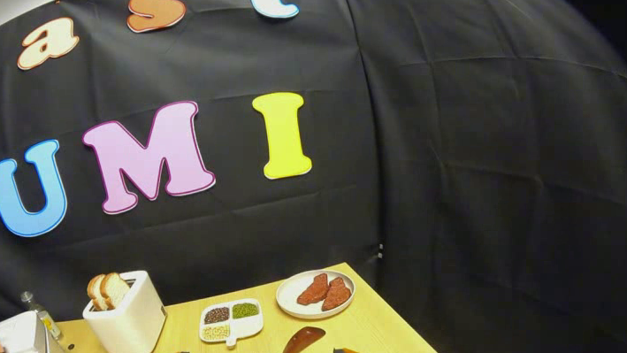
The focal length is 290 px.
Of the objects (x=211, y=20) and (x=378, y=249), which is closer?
(x=211, y=20)

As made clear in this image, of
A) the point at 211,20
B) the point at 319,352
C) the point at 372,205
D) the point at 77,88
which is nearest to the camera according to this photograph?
the point at 319,352

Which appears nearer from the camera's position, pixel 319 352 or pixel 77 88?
pixel 319 352

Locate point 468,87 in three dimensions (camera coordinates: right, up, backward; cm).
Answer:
(44.9, 30.8, -67.9)

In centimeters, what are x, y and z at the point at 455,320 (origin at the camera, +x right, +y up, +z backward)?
(49.5, -48.3, -71.8)

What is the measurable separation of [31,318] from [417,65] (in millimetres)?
1292

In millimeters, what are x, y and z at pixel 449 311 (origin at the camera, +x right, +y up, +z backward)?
(475, -459, -746)

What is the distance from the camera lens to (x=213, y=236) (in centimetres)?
78.5

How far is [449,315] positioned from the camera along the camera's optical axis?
0.744 m

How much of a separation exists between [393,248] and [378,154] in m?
0.385

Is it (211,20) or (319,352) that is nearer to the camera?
(319,352)

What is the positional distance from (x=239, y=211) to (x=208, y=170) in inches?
6.59

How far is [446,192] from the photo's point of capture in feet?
2.601

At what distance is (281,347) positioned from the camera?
459 mm

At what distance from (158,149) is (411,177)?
78.5cm

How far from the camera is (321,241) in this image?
933 millimetres

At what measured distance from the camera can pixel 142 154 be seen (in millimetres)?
694

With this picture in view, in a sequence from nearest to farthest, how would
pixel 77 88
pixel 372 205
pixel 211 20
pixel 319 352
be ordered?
pixel 319 352
pixel 77 88
pixel 211 20
pixel 372 205

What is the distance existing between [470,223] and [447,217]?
8.9 centimetres

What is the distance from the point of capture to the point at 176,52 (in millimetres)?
722

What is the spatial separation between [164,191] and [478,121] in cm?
91.6

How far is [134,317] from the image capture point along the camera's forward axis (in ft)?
1.403

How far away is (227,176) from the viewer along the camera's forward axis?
0.798m
